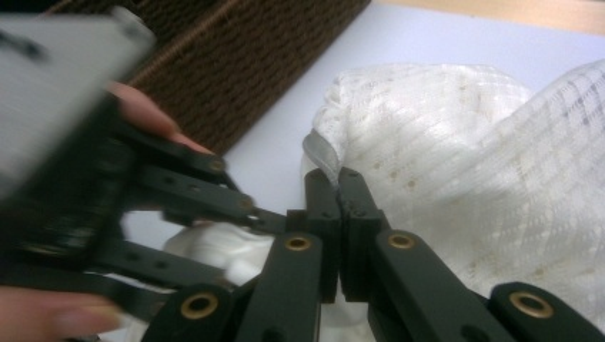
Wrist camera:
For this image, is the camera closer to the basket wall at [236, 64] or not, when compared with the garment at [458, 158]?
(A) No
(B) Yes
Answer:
A
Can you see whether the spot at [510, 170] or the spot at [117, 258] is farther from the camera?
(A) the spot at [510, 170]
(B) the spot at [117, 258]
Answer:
A
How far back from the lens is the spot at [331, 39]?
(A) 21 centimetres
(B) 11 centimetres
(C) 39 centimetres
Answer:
C
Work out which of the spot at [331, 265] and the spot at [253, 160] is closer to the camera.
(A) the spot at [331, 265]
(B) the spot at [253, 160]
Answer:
A
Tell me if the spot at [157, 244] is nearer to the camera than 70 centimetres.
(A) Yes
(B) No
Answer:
A
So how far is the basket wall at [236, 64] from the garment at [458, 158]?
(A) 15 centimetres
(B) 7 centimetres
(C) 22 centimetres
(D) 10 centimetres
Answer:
C
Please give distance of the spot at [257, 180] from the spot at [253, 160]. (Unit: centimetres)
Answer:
3 centimetres
